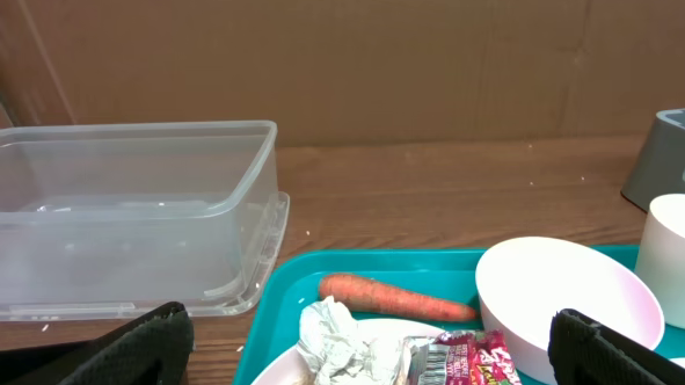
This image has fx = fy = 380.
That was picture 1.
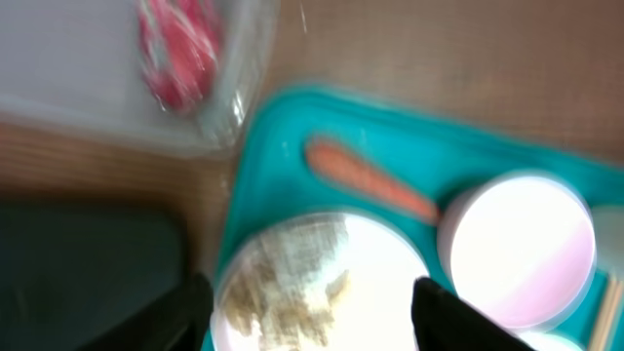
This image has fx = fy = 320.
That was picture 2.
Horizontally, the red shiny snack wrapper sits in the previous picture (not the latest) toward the right.
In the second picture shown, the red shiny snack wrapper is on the left.
